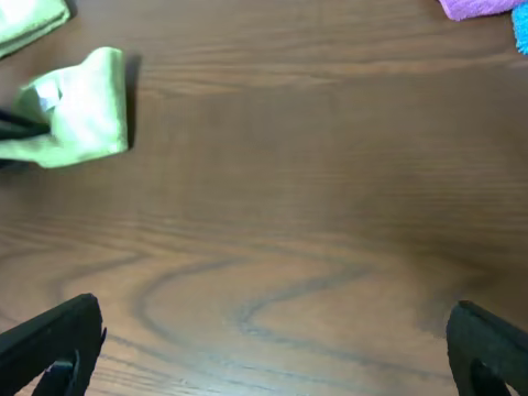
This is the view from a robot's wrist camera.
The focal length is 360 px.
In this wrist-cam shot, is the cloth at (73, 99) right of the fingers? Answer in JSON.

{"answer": false}

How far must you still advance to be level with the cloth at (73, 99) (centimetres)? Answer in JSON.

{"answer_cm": 31.9}

